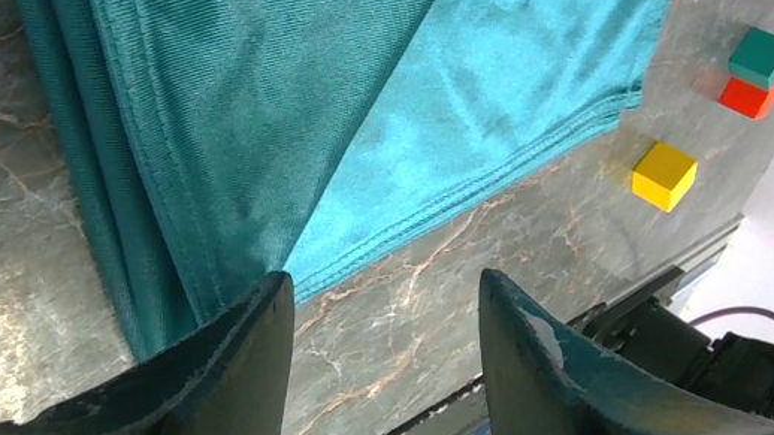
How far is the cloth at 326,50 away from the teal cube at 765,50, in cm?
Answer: Approximately 34.2 cm.
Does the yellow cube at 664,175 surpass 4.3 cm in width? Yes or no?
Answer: No.
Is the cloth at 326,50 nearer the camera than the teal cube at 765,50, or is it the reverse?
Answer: The cloth.
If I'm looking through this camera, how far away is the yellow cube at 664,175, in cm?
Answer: Approximately 36.7 cm.
